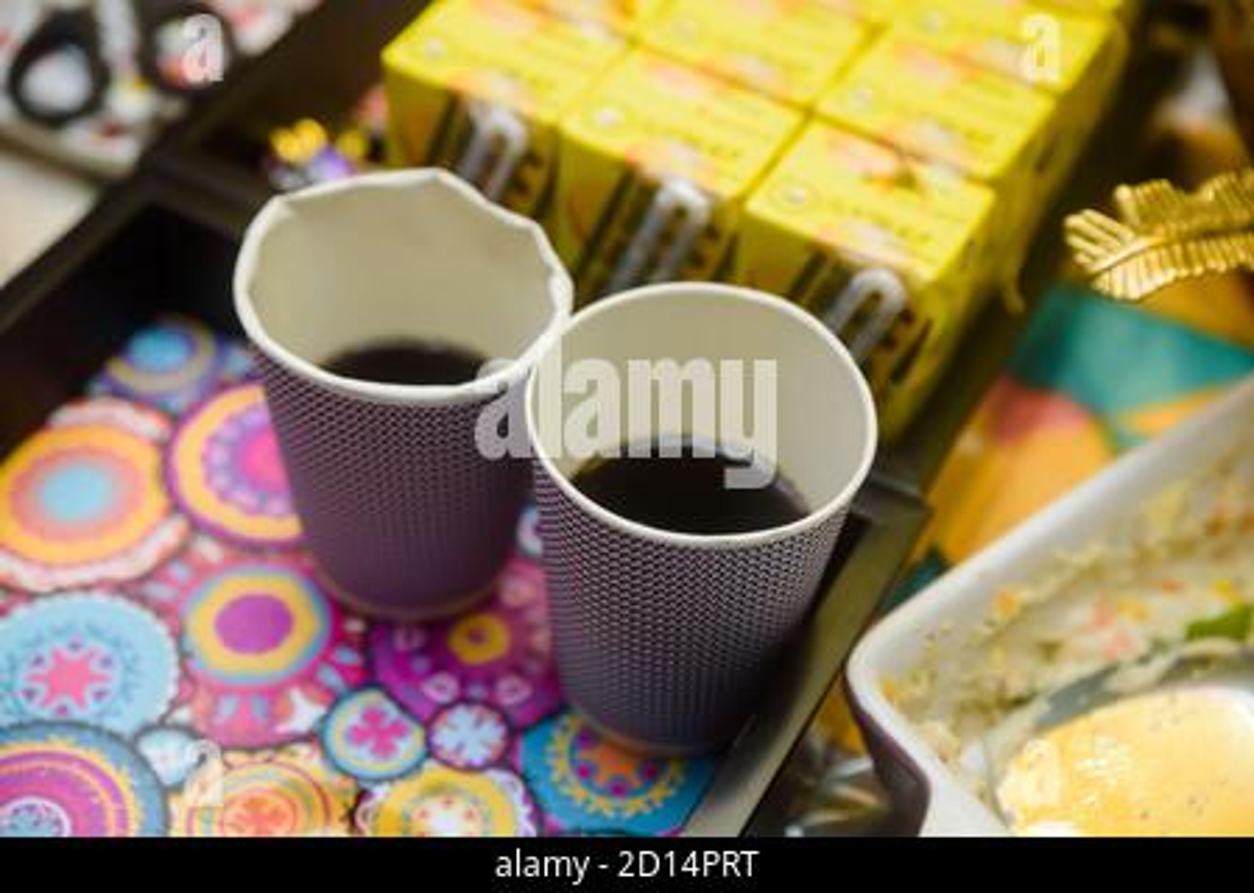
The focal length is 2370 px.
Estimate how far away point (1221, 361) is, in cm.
70.9
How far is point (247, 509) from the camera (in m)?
0.635
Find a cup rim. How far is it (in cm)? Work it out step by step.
Position in the image: (713, 537)
Opposite edges: (526, 408), (878, 433)
Span in pixels = sqrt((878 - 526)**2 + (433 - 408)**2) = 353 px
Actual span ~ 7.8 cm
Distance from the camera = focal length * actual span / span in pixels = 2370 * 7.8 / 353 = 52.4 cm
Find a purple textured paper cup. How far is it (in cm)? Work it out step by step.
Position in the image: (688, 587)
Opposite edges: (649, 749), (727, 291)
Span in pixels = sqrt((727 - 649)**2 + (749 - 291)**2) = 465 px
Actual span ~ 11.0 cm
Distance from the camera = focal length * actual span / span in pixels = 2370 * 11.0 / 465 = 56.1 cm
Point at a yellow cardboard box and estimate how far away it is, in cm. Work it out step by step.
Position in the image: (872, 230)
Opposite edges: (788, 152), (950, 350)
Span in pixels = sqrt((950 - 788)**2 + (350 - 152)**2) = 256 px
Actual span ~ 6.5 cm
Distance from the camera = focal length * actual span / span in pixels = 2370 * 6.5 / 256 = 60.2 cm
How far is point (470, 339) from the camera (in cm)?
60.9
